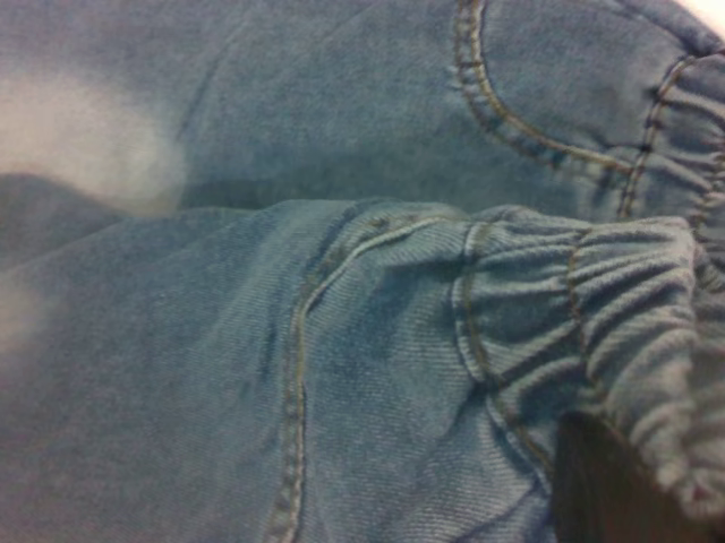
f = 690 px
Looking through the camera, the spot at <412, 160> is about 0.28 metres away.
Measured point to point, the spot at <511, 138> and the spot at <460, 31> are 0.05 metres apart.
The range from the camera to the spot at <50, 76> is 0.38 metres.
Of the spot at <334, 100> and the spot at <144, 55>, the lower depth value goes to the spot at <334, 100>.
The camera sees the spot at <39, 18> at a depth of 0.39 metres.
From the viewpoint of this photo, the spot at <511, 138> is 0.27 metres away.
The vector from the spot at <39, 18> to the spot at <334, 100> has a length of 0.20 metres.
